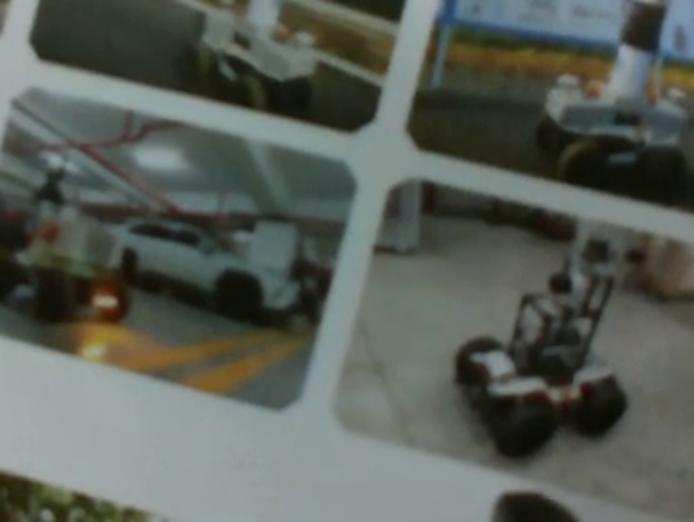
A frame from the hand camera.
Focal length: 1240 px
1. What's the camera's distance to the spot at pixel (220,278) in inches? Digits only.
5.3
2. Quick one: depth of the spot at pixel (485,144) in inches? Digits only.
5.3
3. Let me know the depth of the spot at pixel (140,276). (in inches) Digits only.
5.4
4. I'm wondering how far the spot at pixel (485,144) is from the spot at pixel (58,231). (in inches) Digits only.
1.9
